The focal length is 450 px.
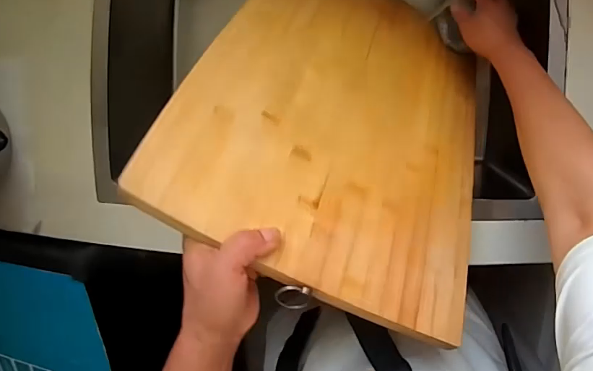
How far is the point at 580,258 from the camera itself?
27.0 centimetres

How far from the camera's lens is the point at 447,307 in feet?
1.246

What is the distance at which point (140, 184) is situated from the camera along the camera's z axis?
0.305 meters

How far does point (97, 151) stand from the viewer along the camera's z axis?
1.776 ft

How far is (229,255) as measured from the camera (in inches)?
12.03

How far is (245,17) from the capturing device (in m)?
0.430

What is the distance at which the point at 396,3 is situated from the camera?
57.7 cm

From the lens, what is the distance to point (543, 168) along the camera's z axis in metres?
0.357

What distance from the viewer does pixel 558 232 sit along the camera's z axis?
1.064 feet
